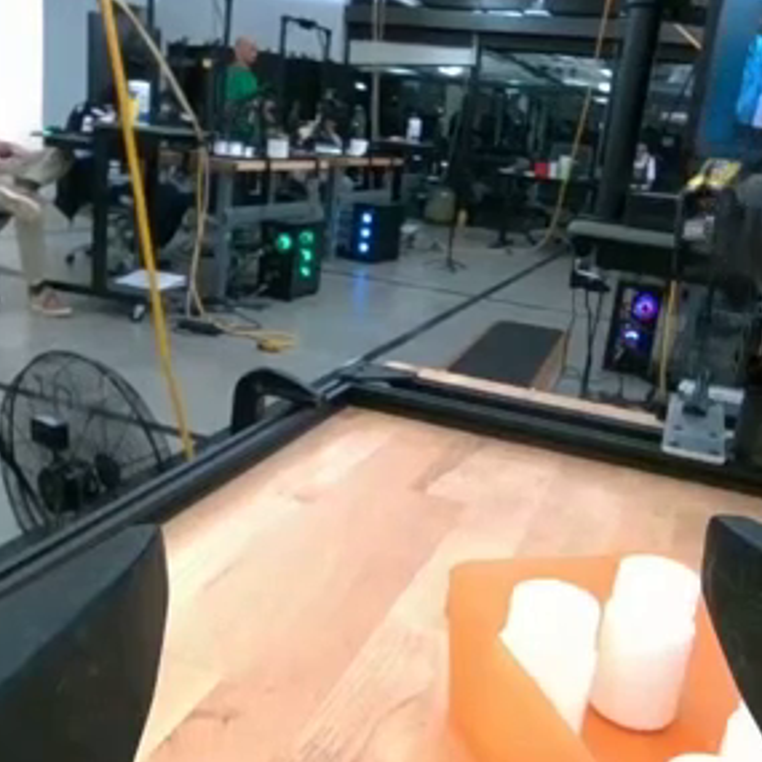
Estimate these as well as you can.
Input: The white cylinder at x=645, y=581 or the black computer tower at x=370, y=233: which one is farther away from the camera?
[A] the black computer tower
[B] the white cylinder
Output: A
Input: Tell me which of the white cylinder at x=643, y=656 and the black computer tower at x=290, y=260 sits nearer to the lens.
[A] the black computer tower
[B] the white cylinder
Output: B
